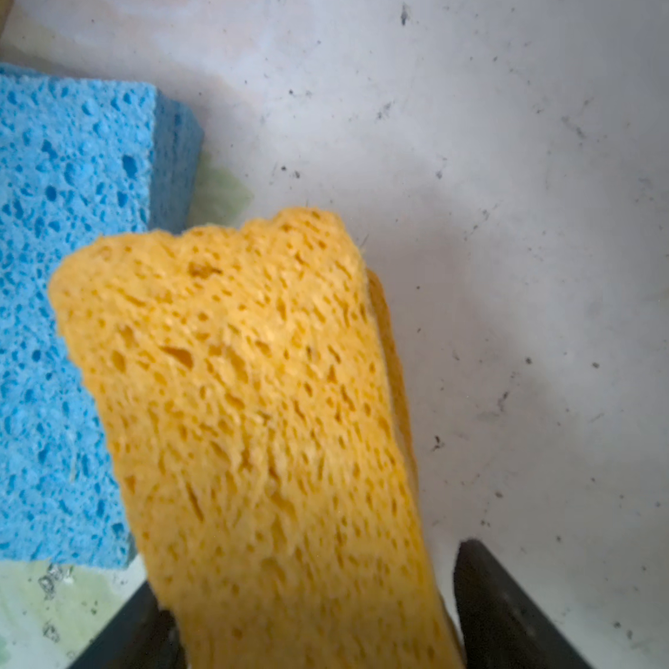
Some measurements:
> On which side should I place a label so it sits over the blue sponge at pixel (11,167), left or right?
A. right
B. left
B. left
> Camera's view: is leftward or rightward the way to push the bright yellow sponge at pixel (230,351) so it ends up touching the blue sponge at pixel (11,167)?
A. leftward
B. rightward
A. leftward
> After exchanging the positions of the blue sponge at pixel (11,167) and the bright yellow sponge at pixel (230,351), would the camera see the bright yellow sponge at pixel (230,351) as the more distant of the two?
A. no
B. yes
B. yes
